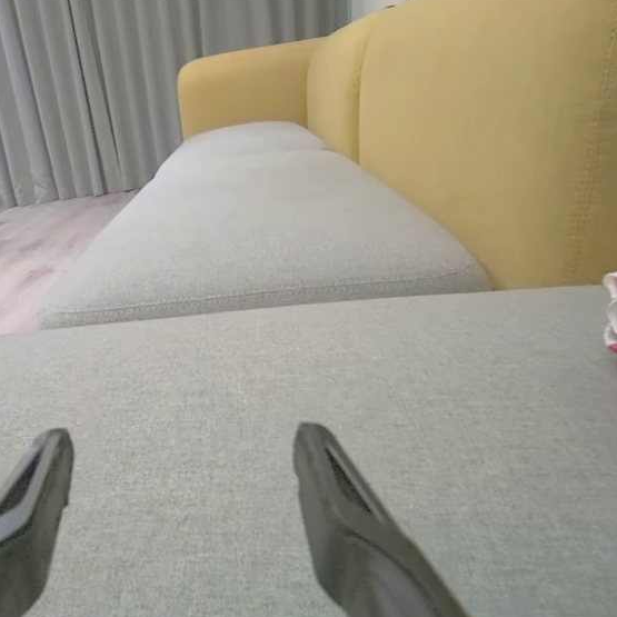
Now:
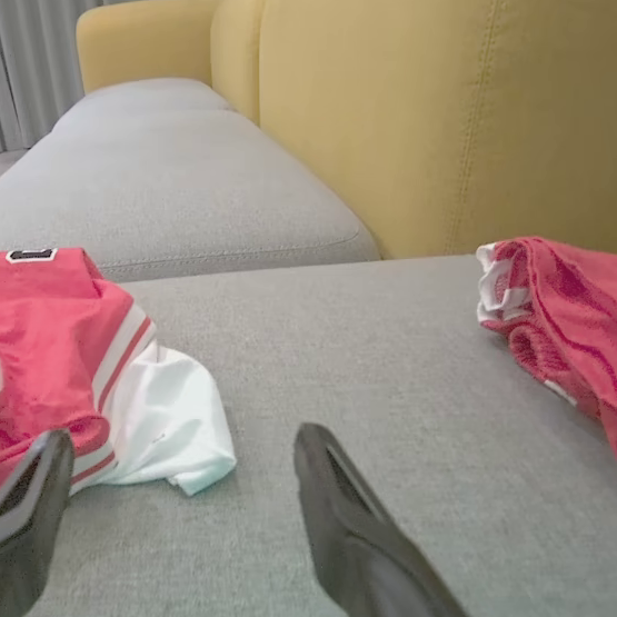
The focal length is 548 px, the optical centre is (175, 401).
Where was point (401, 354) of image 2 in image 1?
[529, 374]
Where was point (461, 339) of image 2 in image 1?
[589, 362]
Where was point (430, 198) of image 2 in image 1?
[546, 231]
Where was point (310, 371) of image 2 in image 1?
[440, 387]
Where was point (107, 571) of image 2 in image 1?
[270, 544]
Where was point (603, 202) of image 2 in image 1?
out of view
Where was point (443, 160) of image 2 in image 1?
[559, 194]
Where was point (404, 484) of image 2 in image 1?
[539, 486]
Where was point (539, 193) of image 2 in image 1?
out of view
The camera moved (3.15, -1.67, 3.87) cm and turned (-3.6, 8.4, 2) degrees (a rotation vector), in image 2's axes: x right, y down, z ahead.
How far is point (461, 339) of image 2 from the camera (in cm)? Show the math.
Match in image 1: (589, 362)
Lens distortion: too large to triangulate
Depth: about 30.4 cm
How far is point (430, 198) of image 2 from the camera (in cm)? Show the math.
Match in image 1: (546, 231)
Lens distortion: small
With the camera's turn undone = (546, 231) rotated by (3.6, -8.4, -2) degrees = (439, 197)
Parallax in x = 439 - 430 = 9 px, too small to triangulate
Depth: about 56.4 cm
